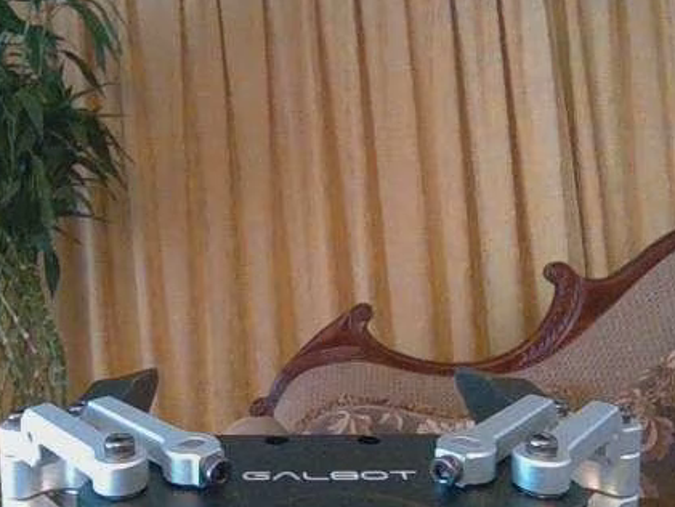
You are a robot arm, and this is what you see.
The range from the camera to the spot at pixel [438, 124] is 234 centimeters.
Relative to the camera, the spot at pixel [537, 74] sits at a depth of 229 centimeters.
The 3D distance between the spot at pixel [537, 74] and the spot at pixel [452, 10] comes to 39 centimeters.
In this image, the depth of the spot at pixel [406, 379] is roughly 180 centimeters.
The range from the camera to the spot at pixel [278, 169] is 238 centimeters.
